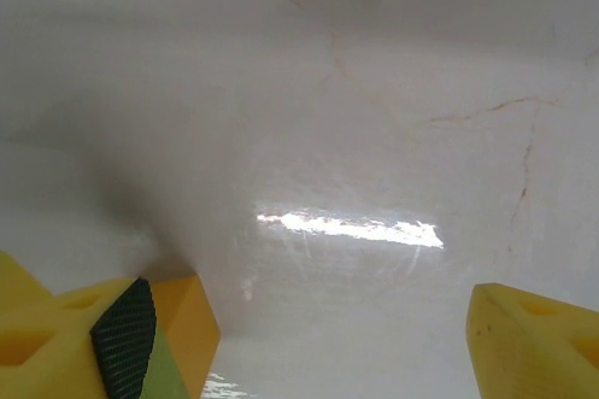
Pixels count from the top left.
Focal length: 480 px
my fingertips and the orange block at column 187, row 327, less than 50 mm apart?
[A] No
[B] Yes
A

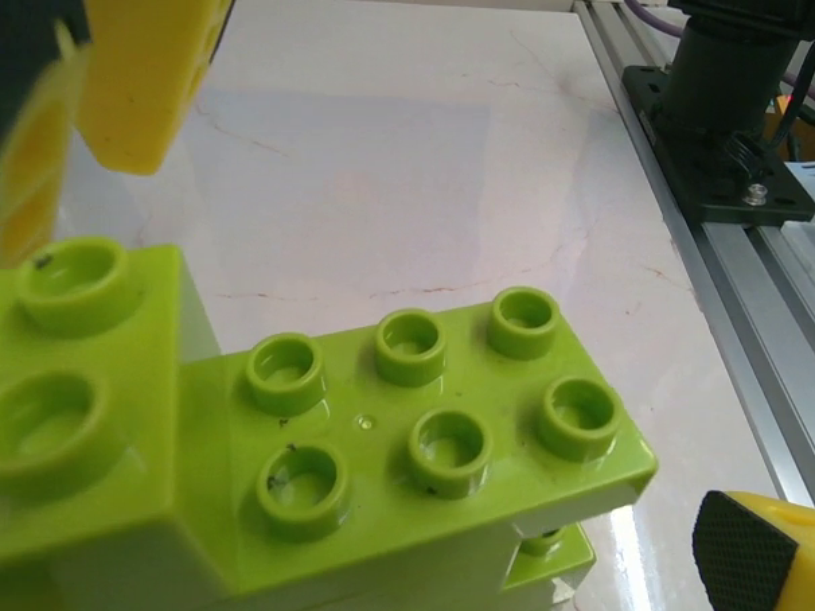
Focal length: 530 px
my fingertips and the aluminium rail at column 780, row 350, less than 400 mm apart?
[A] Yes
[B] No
A

